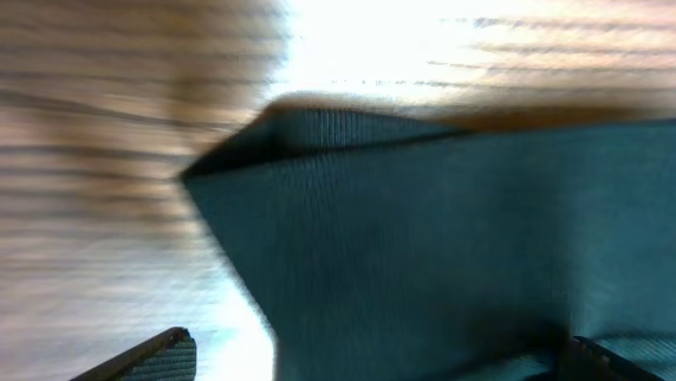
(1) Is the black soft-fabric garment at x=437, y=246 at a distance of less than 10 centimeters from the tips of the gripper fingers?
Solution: yes
